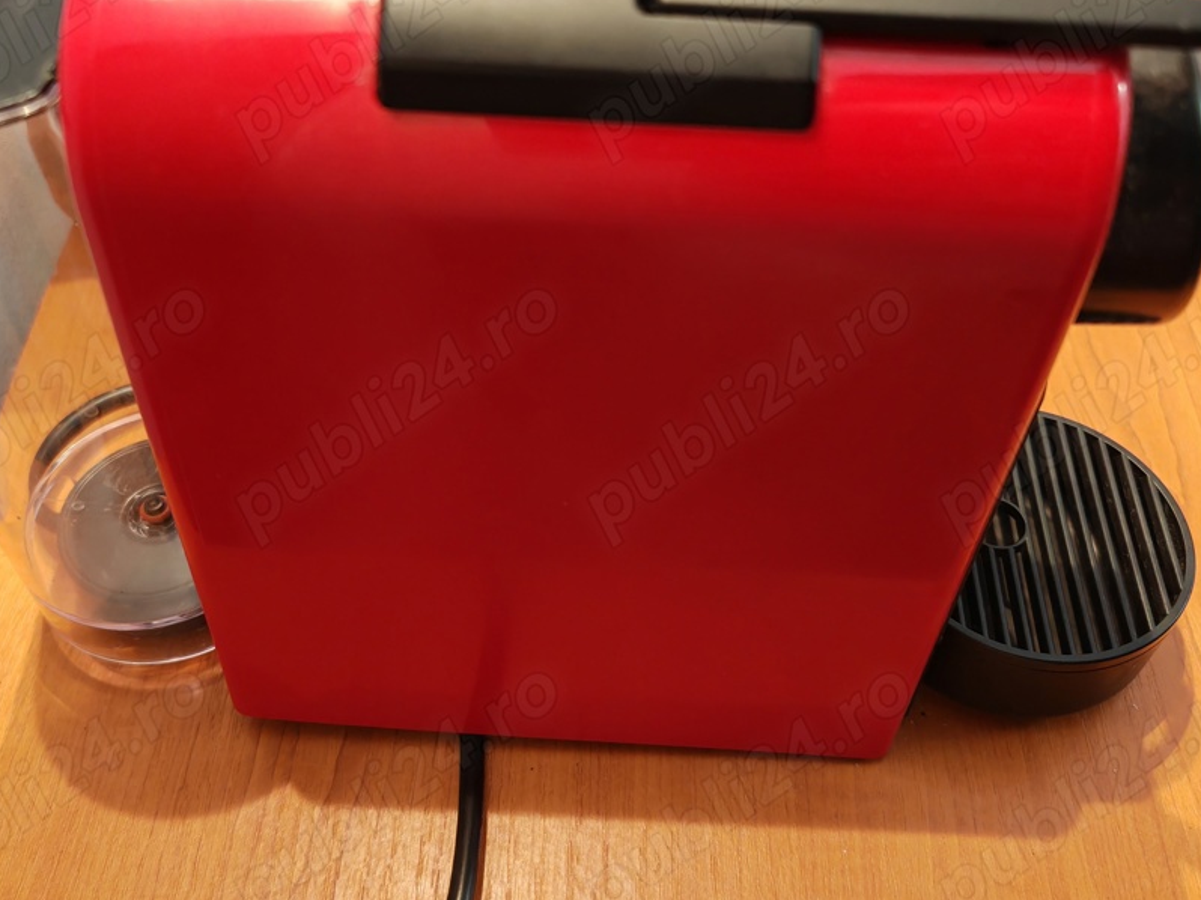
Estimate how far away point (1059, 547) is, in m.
0.307
